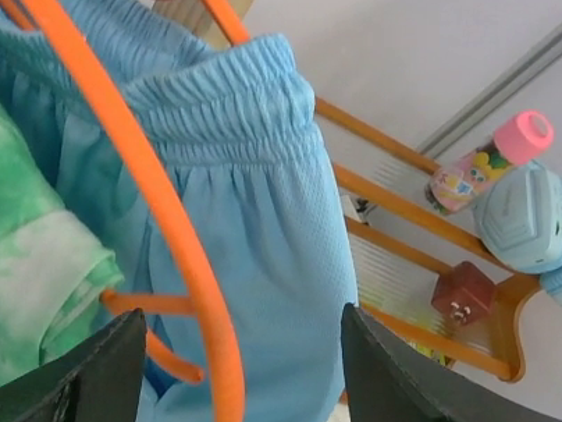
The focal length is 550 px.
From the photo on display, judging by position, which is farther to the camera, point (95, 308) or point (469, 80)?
point (469, 80)

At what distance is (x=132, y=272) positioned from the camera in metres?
0.25

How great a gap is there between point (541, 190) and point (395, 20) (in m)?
0.24

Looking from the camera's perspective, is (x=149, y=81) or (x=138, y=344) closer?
(x=138, y=344)

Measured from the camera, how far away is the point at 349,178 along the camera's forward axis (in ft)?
1.77

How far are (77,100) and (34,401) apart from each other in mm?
187

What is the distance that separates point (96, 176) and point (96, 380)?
17.7 centimetres

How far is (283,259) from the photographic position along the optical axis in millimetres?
221

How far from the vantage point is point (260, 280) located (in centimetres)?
23.4

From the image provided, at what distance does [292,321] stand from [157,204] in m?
0.10

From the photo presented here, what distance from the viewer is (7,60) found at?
26.5 centimetres

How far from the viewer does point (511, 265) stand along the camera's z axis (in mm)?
573

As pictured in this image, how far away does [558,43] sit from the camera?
0.78m

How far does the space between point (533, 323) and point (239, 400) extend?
774 millimetres

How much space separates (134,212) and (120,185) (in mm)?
15

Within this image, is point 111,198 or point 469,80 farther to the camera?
point 469,80

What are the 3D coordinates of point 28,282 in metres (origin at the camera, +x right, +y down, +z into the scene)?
(-0.099, 0.028, 0.205)

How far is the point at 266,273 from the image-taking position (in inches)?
9.08

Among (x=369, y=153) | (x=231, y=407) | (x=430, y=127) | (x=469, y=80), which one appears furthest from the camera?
(x=430, y=127)

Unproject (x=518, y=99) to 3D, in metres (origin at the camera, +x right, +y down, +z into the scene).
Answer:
(0.352, -0.164, 0.845)

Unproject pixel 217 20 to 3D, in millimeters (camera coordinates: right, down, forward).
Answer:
(-24, -71, 208)

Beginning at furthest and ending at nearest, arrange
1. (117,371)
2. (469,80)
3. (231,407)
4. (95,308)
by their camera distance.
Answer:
(469,80) > (95,308) > (231,407) > (117,371)

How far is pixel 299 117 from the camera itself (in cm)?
20.0
